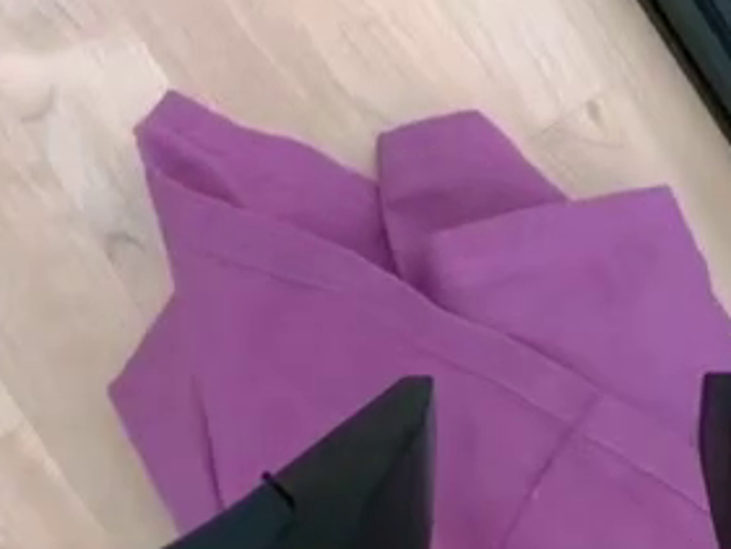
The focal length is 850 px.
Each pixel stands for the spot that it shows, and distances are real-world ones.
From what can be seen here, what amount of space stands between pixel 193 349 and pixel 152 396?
3.1 centimetres

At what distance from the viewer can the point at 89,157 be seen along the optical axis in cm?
28.6

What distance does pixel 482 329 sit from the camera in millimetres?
246

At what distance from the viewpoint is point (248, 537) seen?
66 mm

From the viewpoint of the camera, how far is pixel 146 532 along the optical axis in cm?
27.6

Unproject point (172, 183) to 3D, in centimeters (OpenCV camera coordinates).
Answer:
(-4.8, -2.4, 22.6)

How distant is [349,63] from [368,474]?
0.764 feet

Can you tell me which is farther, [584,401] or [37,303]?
[37,303]

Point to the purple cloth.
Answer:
(433,365)

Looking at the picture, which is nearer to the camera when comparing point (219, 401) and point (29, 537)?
point (219, 401)

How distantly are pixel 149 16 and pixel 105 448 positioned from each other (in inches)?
5.55

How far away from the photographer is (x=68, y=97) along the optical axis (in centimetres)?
28.7

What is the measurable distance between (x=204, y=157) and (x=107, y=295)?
66 millimetres

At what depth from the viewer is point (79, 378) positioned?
280 mm

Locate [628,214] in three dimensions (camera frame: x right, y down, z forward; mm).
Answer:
(85, -19, 264)

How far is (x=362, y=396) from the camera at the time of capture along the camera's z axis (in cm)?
25.5

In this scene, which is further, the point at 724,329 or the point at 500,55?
the point at 500,55

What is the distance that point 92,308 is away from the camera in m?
0.28
